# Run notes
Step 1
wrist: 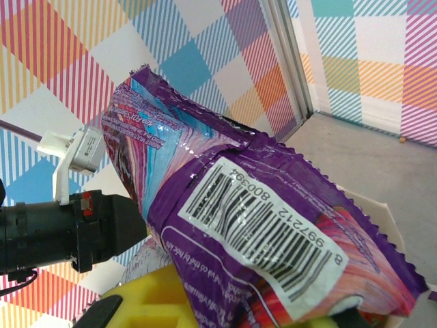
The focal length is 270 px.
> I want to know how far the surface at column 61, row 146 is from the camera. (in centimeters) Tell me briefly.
Depth: 26.5 cm.
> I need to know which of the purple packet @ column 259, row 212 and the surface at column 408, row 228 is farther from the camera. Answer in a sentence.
That would be the surface at column 408, row 228.
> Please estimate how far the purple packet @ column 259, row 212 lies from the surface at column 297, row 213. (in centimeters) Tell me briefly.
approx 0.9 cm
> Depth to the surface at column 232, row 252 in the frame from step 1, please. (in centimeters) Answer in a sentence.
It's 5.7 cm away.
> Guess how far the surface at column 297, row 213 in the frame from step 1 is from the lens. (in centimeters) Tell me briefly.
6.1 cm.
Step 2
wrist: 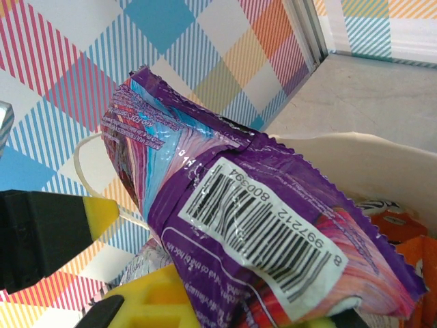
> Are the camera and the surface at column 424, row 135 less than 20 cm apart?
no
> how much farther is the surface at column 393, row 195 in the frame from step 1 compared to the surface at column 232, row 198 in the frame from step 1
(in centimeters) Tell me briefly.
By about 43.7 cm.
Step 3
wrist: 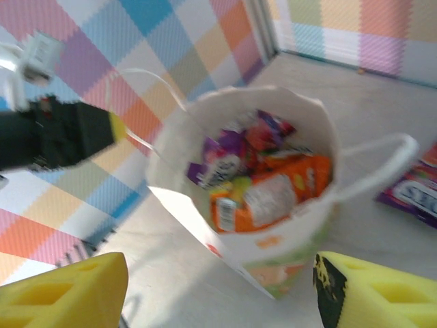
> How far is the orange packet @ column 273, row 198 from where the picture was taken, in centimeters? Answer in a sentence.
Its depth is about 29.4 cm.
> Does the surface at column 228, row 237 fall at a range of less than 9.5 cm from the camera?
no
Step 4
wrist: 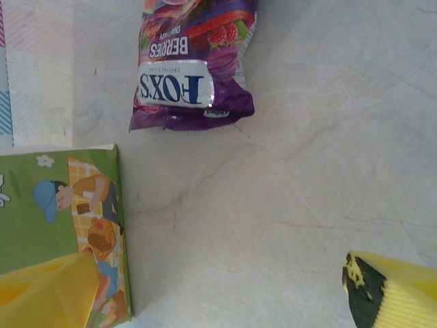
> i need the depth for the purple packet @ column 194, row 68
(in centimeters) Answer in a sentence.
The depth is 17.6 cm.
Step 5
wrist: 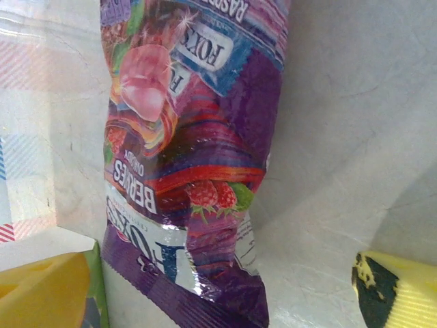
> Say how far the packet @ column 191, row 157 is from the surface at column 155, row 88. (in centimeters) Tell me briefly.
About 3.3 cm, straight-line.
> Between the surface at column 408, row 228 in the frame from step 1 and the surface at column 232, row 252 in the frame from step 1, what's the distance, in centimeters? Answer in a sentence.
It's about 52.0 cm.
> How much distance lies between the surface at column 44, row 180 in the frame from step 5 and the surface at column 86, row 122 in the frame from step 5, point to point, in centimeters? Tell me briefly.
About 14.8 cm apart.
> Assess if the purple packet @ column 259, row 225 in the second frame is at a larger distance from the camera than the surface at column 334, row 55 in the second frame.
no
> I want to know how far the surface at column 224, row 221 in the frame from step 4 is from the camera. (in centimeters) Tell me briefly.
Approximately 21.7 cm.
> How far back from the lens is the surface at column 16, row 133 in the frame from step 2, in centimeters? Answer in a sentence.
I'd say 38.5 cm.
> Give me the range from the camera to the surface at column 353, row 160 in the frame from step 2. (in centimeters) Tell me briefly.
Somewhere near 19.9 cm.
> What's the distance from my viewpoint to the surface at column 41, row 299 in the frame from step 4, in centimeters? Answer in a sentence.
That's 6.5 cm.
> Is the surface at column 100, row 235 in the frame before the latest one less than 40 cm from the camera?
yes
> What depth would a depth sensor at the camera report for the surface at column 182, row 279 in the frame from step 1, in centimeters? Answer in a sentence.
The camera is 6.1 cm from the surface at column 182, row 279 in the frame from step 1.
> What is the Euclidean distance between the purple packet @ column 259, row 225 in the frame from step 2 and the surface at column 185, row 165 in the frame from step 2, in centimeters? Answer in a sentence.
That's roughly 2.3 cm.
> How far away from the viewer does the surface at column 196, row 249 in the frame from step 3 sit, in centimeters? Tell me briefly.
About 52.7 cm from the camera.
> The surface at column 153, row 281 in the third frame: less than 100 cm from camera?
yes
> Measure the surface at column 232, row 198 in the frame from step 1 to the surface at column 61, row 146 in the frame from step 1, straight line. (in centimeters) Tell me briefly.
About 25.9 cm.
